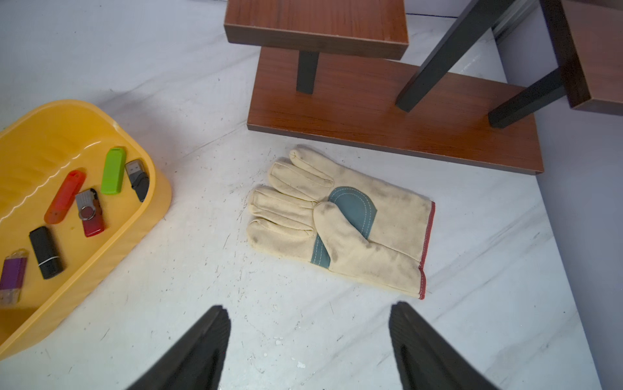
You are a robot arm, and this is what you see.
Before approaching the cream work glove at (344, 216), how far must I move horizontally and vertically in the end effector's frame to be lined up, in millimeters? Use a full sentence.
The in-plane displacement from the gripper axis to the cream work glove at (344, 216) amounts to 48 mm to the right and 74 mm down.

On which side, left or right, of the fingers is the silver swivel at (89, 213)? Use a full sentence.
Relative to the gripper, the silver swivel at (89, 213) is on the left.

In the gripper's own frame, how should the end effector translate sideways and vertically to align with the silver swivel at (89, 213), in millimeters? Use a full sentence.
In the gripper frame, pointing the fingers straight at the silver swivel at (89, 213) calls for a shift of 264 mm to the left and 50 mm down.

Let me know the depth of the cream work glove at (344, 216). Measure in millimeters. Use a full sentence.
From the lens, the cream work glove at (344, 216) is about 298 mm away.

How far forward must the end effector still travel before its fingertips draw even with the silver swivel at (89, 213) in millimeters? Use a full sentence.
The approach depth from the fingertips to the silver swivel at (89, 213) is about 157 mm.

